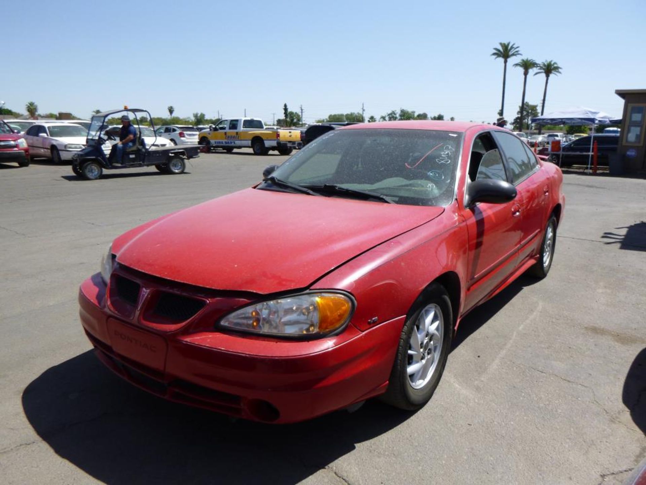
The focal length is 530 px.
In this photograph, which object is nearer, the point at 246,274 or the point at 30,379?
the point at 246,274

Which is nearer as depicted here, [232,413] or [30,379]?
[232,413]

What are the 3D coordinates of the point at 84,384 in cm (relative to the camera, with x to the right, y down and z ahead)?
(-144, 86, 319)

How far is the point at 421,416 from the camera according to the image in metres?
2.94

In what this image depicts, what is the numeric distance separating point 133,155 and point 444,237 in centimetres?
1390

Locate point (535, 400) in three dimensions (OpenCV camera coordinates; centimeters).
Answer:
(126, 94, 312)

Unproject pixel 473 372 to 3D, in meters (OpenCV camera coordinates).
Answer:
(0.99, 0.85, 3.46)

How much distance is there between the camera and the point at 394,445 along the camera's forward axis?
2.67m

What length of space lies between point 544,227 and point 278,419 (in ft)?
12.5

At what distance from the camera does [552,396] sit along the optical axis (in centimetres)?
317

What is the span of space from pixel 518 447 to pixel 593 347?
63.2 inches

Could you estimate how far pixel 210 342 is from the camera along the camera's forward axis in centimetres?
229

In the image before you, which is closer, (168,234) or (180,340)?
(180,340)

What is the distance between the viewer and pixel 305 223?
117 inches

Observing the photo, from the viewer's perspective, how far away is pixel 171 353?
2.36m

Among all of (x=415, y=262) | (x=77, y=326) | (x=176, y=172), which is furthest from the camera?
(x=176, y=172)

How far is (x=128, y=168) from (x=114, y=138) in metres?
0.94

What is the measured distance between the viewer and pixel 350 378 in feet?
7.79

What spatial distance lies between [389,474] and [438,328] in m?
0.93

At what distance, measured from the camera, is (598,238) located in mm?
7562

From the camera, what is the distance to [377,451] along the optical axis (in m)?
2.61

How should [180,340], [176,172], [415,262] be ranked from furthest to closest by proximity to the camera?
[176,172] → [415,262] → [180,340]

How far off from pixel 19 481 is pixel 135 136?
46.0ft
